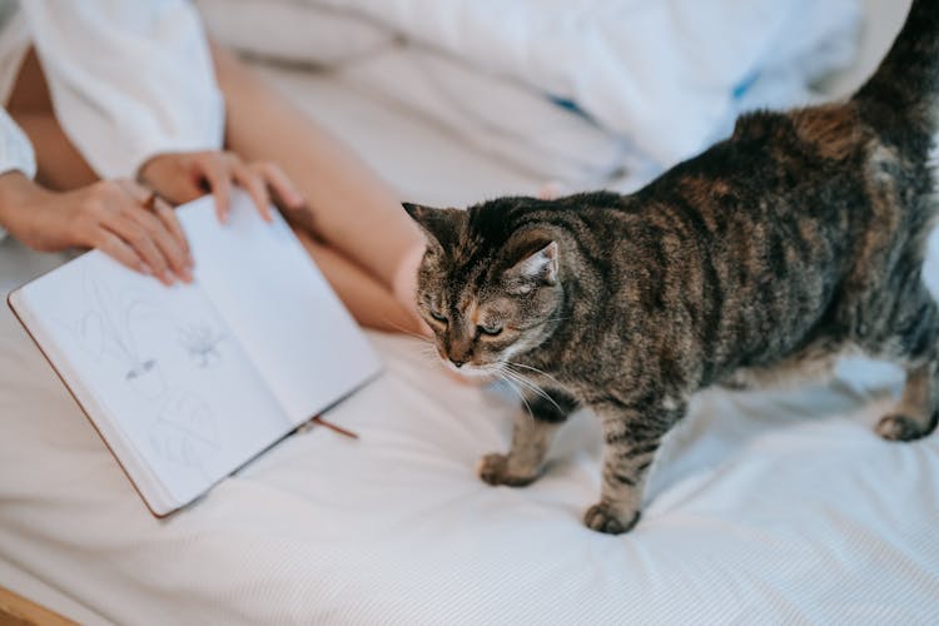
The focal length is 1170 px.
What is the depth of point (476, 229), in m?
0.75
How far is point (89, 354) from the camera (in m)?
0.79
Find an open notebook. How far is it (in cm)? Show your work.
Position in the image: (199, 351)
Opposite edges: (54, 366), (359, 331)
Size in pixels = sqrt((359 - 54)^2 + (366 - 331)^2) = 307 px
True size: about 22.0 cm
Distance from the camera = focal length * true size / size in pixels = 1170 * 22.0 / 307 = 83.8 cm
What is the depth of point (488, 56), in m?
1.07
